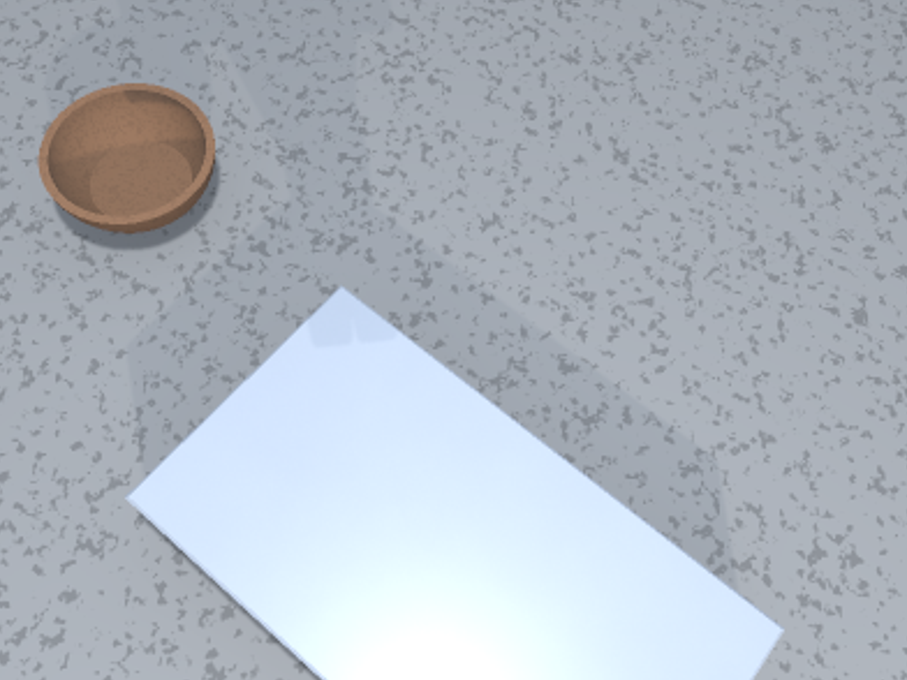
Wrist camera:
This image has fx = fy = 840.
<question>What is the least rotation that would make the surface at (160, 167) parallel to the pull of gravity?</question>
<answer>Approximately 90°</answer>
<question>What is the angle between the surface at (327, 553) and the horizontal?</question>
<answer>Approximately 0°</answer>
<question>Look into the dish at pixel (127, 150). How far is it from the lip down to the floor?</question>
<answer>Approximately 15 mm</answer>
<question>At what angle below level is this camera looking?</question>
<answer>Approximately 64°</answer>
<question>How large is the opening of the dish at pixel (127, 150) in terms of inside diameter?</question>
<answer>Approximately 45 mm</answer>
